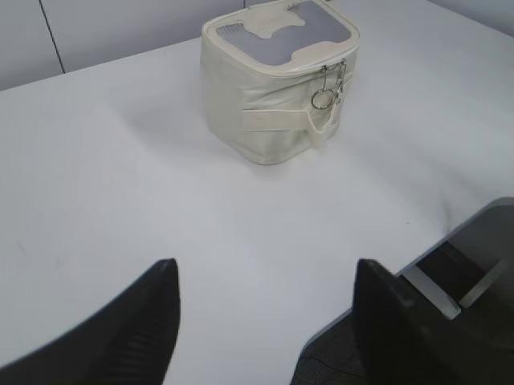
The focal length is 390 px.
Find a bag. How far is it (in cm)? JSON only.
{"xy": [279, 59], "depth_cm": 43.6}
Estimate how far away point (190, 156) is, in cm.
52.2
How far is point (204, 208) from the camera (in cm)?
46.1
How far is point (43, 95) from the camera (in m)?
0.603
